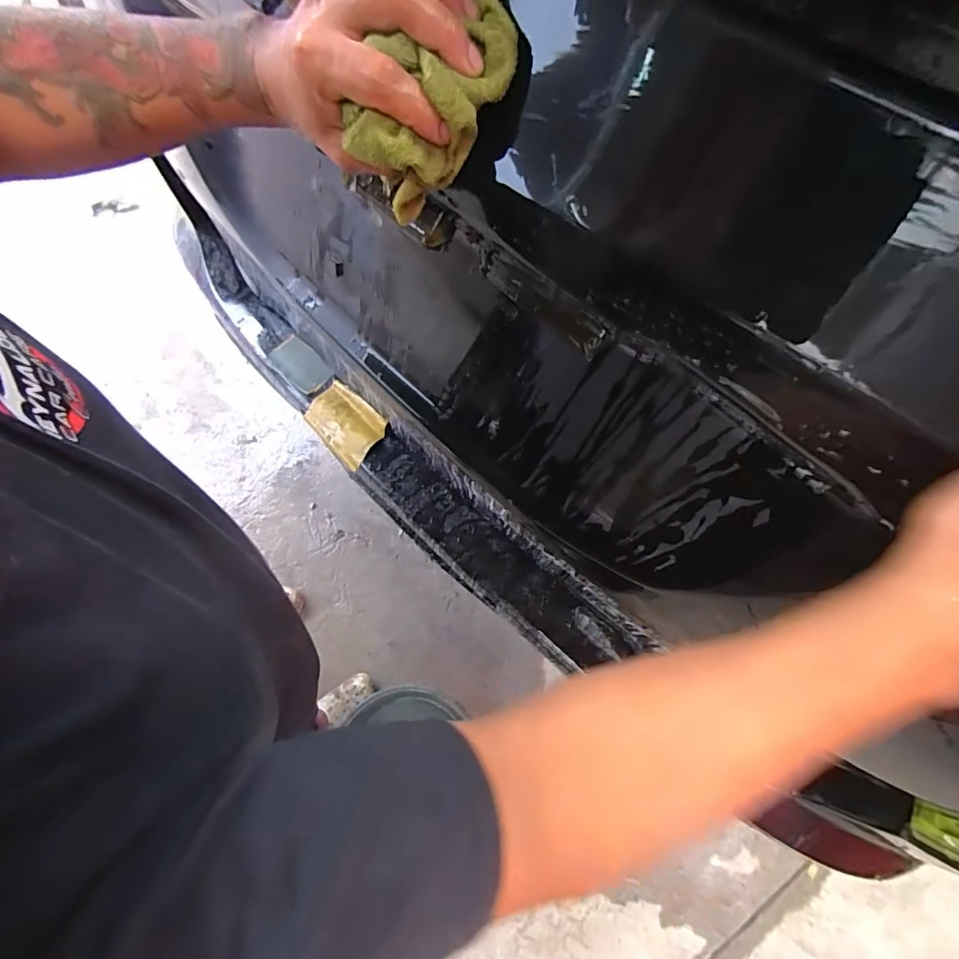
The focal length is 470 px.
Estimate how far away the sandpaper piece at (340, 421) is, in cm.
77.8
